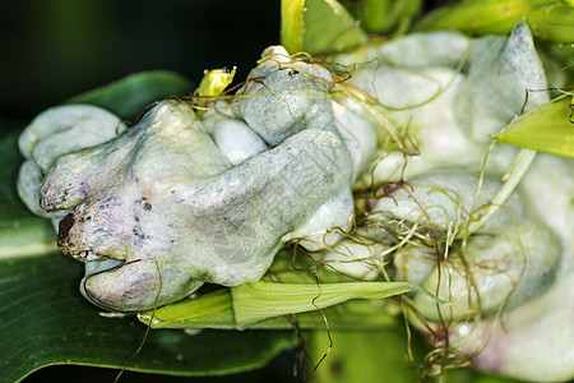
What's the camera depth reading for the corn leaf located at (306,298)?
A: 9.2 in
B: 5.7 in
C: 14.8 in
A: 9.2 in
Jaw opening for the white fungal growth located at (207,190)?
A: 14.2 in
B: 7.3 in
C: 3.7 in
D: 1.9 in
D: 1.9 in
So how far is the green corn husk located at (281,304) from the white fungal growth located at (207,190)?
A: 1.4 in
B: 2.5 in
A: 1.4 in
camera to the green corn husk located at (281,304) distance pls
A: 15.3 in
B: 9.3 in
B: 9.3 in
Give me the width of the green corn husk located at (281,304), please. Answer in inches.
0.4 in
